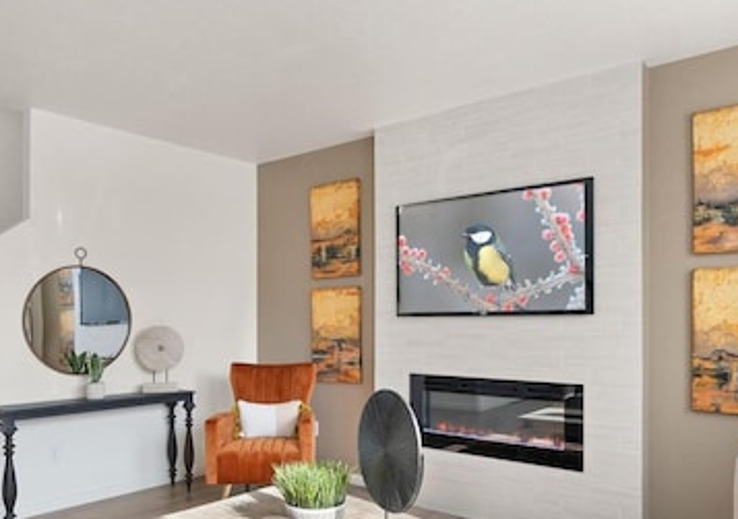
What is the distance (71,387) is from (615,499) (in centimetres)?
337

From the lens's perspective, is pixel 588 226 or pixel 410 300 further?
pixel 410 300

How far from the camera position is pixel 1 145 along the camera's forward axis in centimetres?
456

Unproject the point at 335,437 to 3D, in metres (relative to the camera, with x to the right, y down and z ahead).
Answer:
(-0.25, 1.35, 4.57)

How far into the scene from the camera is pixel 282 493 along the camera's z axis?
223cm

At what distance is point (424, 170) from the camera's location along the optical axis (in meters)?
4.13

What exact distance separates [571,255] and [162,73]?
2.40m

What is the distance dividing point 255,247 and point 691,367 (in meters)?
3.42

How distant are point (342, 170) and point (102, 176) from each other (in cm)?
168

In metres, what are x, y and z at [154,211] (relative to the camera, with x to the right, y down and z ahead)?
(-1.57, -0.33, 4.59)

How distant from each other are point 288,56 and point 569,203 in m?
1.66

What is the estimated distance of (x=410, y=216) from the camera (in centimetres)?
417

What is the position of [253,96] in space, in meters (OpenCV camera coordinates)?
(-0.68, -0.93, 3.80)

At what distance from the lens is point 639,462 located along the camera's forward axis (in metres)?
3.13

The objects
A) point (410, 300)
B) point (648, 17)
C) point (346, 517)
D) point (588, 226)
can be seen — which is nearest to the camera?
point (346, 517)

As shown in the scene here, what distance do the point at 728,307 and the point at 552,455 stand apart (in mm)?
1174

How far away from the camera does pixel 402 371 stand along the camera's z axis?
412cm

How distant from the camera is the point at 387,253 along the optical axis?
4269 millimetres

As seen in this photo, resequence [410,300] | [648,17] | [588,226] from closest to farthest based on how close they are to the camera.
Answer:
[648,17]
[588,226]
[410,300]

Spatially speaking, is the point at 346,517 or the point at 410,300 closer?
the point at 346,517

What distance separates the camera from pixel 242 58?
329 cm

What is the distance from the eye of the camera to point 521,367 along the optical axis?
3587mm

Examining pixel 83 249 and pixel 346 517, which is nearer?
pixel 346 517
